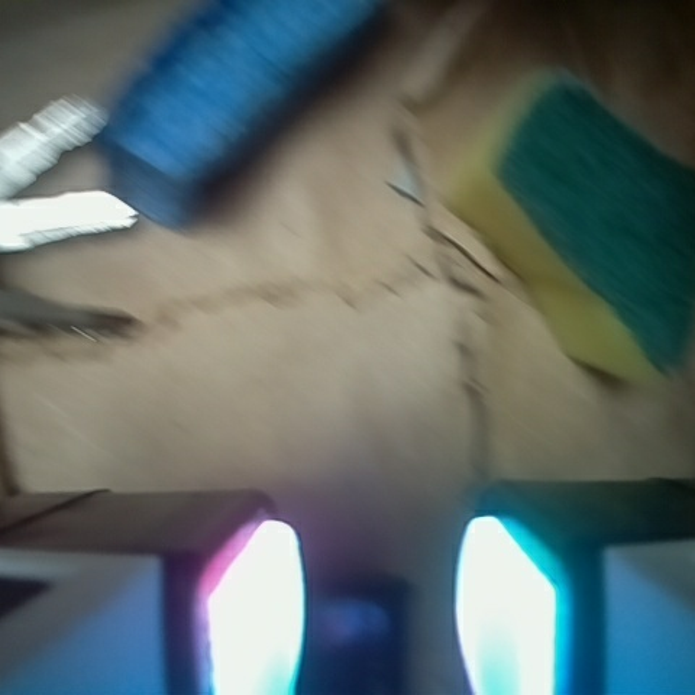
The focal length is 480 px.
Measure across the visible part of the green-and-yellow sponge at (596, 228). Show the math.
Physical size ≈ 4.0 cm
Opposite edges: (540, 305), (655, 149)
Size in pixels = sqrt((655 - 540)^2 + (305 - 149)^2) = 194 px
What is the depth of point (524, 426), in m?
0.12
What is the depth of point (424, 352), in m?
0.11
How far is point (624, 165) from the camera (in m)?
0.09
